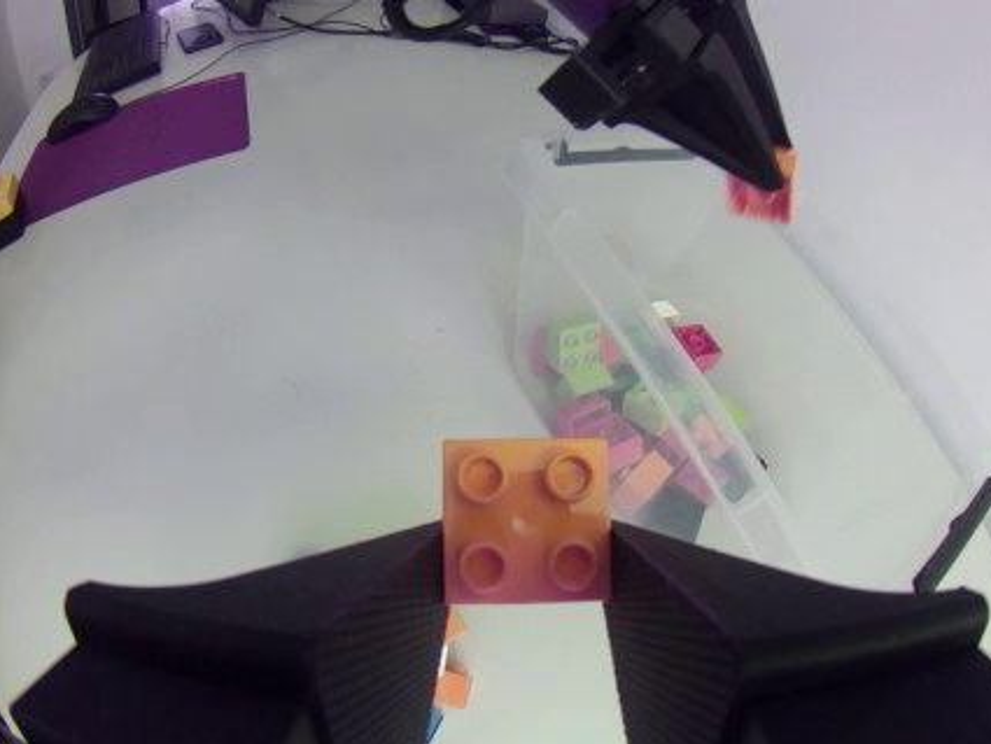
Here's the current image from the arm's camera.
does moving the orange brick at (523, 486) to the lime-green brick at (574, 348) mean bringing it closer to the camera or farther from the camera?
farther
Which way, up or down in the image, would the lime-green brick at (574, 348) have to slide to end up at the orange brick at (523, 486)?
down
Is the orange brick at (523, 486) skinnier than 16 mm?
no
